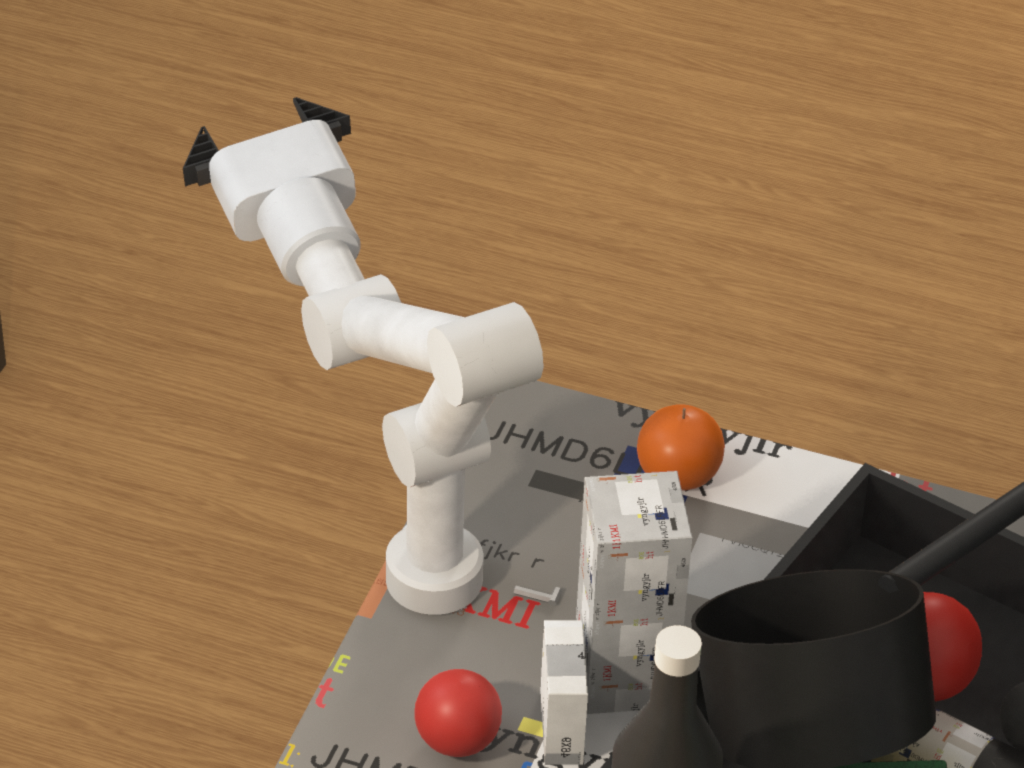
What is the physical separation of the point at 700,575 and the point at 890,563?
0.156 metres

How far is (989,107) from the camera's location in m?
4.162

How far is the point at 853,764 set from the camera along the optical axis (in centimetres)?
225.5

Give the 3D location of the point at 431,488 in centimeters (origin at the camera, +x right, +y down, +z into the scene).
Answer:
(-6.2, 8.1, 237.0)

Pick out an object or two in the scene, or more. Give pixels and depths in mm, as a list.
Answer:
- pot [833,677]: 2153 mm
- box [563,692]: 2282 mm

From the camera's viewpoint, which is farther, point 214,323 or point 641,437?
point 214,323

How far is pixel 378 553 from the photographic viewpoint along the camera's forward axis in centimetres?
351.3

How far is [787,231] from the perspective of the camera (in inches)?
155.78

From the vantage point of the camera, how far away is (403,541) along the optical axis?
2.458m

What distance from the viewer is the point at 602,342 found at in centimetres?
378.9

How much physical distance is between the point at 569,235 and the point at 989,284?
0.538 meters

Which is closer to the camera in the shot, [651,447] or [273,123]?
[651,447]

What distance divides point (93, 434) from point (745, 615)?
4.939ft

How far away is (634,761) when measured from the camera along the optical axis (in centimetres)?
207.8

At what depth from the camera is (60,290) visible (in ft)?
12.574

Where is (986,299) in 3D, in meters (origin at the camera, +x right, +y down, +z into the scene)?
(0.599, -0.107, 3.869)

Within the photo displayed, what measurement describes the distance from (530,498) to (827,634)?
335 mm

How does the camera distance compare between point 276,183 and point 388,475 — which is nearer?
point 276,183
